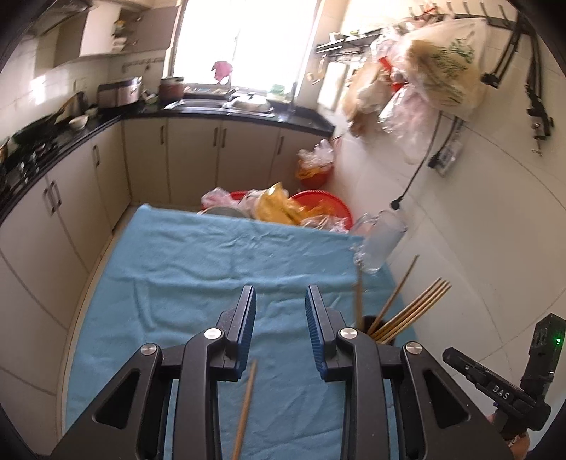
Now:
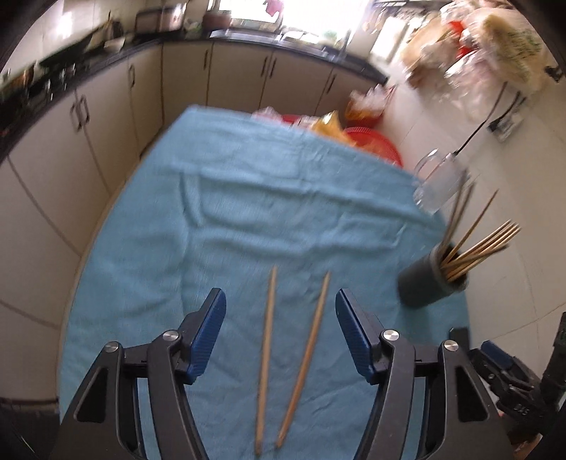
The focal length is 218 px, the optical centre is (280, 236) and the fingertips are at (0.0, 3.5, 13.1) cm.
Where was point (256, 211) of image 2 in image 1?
[194, 311]
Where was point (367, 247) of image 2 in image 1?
[295, 328]
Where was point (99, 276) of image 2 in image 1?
[85, 367]
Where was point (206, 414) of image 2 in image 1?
out of view
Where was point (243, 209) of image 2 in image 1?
[183, 311]
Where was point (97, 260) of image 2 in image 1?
[80, 354]
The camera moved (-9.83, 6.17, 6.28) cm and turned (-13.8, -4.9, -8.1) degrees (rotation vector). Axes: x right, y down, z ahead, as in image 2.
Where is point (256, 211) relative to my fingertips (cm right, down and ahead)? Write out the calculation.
Same point in image 1: (194, 311)
Lens distortion: too large to triangulate
Estimated depth ~ 31.5 cm
Right of the camera = (x - centre x) * depth / focal length = (256 - 280) * 31.5 / 218 = -3.5 cm
Down from the camera = (y - centre y) * depth / focal length = (211 - 236) * 31.5 / 218 = -3.6 cm
Offset = (right, down, depth) - fingertips = (-3.5, -3.6, 31.5) - (0.0, 3.5, 13.1) = (-3.5, -7.1, 18.4) cm
Is that point where the fingertips would close? no
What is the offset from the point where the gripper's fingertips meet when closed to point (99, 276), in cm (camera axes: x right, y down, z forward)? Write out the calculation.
Same point in image 1: (85, 367)
Lens distortion: too large to triangulate
Estimated depth ~ 19.9 cm
Right of the camera ~ -22.7 cm
Down from the camera ~ 5.1 cm
Offset = (right, down, depth) - fingertips = (-22.7, 5.1, 19.9) - (0.0, 3.5, 13.1) = (-22.7, 1.6, 6.8) cm
Is that point where the fingertips would close? no
